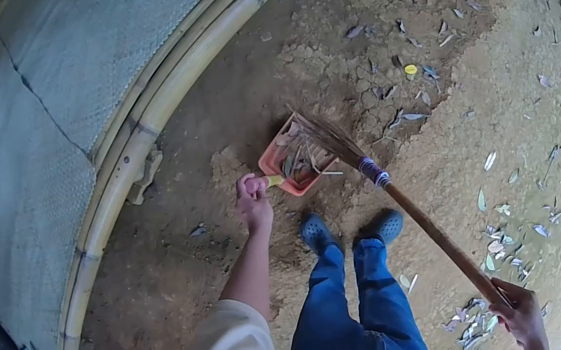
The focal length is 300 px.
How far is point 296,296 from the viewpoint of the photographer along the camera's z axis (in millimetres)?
1300

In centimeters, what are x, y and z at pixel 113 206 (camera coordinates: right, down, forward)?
(-49.7, 7.7, 76.2)

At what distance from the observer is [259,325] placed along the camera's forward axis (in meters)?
0.363

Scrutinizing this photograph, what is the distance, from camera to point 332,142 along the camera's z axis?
3.051 ft

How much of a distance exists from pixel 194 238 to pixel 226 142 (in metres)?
0.486

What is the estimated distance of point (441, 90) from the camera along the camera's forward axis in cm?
118.4

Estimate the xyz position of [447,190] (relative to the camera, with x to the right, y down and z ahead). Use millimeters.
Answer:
(754, 61, 1190)

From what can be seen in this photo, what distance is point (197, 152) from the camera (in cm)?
132.6

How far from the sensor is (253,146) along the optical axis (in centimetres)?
131.1

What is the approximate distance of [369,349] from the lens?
0.471 metres

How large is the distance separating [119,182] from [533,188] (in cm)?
181.8

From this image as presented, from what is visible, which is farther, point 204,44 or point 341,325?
point 204,44

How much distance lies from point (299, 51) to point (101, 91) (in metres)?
0.859

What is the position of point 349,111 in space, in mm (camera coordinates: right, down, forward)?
(299, -288, 1279)

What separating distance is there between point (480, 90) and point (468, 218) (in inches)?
25.35

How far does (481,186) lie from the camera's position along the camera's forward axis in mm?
1159

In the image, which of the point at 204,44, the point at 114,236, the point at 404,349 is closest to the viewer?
the point at 404,349

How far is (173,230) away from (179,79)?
869 millimetres

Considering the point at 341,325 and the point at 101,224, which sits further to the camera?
the point at 101,224

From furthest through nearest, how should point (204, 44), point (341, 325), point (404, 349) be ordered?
1. point (204, 44)
2. point (341, 325)
3. point (404, 349)

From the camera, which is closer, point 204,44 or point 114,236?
point 204,44

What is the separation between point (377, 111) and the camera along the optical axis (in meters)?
1.234

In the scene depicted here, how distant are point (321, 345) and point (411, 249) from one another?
85.9cm
